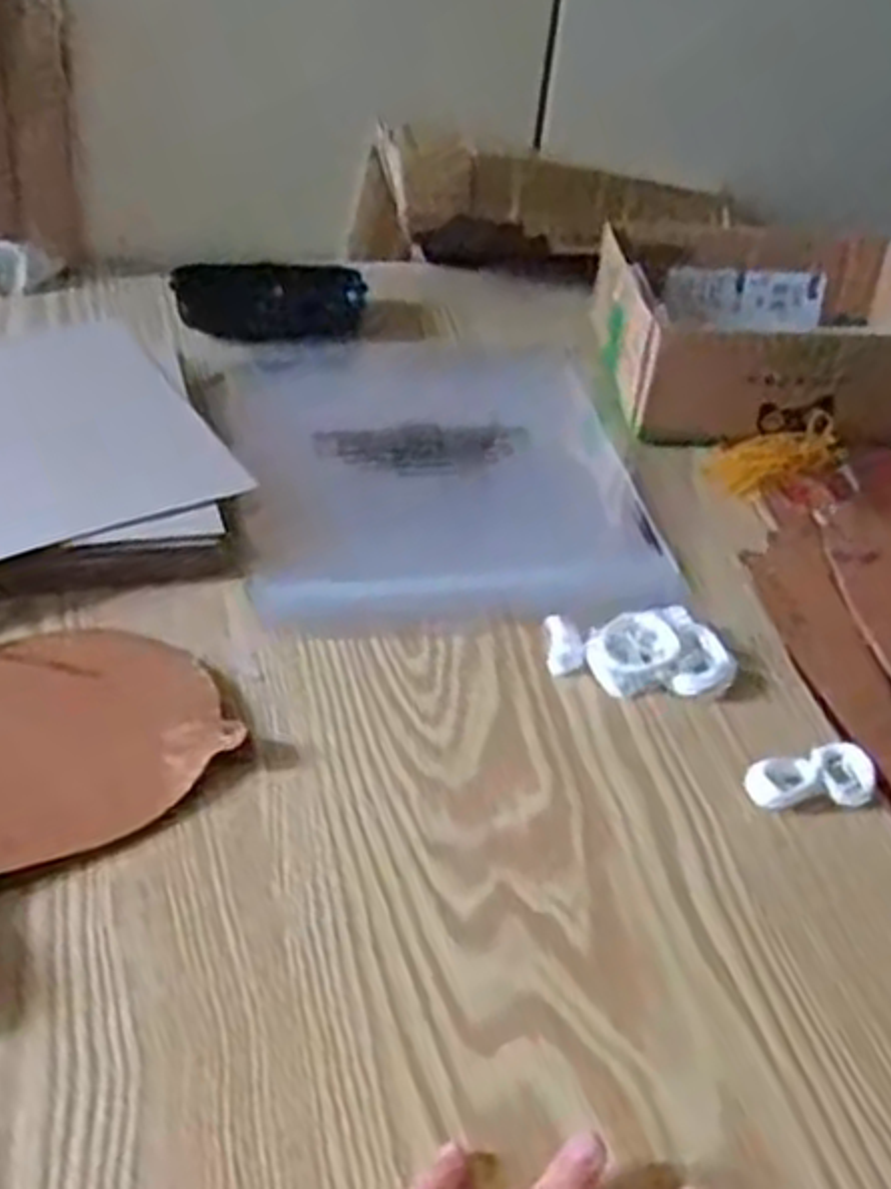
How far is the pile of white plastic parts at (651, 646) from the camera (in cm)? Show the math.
Opposite edges: (585, 661), (737, 661)
True span ≈ 6.5 cm
Apparent span = 737 − 585 = 152 px
Focal length ≈ 1260 px
Depth = focal length × true span ÷ apparent span = 1260 × 6.5 ÷ 152 = 53.9 cm
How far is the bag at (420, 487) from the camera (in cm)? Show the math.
Opposite edges: (237, 514), (646, 505)
True span ≈ 21.0 cm
Apparent span = √((646 − 237)² + (514 − 505)²) = 409 px
Depth = focal length × true span ÷ apparent span = 1260 × 21.0 ÷ 409 = 64.7 cm
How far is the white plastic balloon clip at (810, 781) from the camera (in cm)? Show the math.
Opposite edges: (743, 778), (877, 774)
True span ≈ 5.3 cm
Apparent span = √((877 − 743)² + (778 − 774)²) = 134 px
Depth = focal length × true span ÷ apparent span = 1260 × 5.3 ÷ 134 = 49.8 cm
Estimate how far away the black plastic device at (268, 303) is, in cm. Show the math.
Opposite edges: (176, 303), (366, 303)
True span ≈ 11.4 cm
Apparent span = 366 − 176 = 190 px
Depth = focal length × true span ÷ apparent span = 1260 × 11.4 ÷ 190 = 75.6 cm
